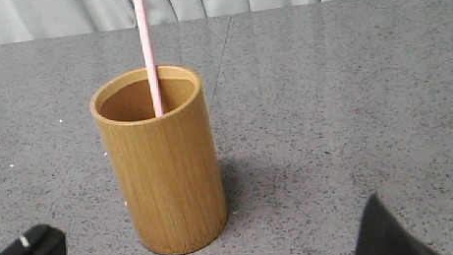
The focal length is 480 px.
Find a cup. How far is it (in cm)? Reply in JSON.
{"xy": [163, 157], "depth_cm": 33.0}
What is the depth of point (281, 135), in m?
0.49
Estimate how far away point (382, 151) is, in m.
0.44
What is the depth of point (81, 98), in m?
0.64
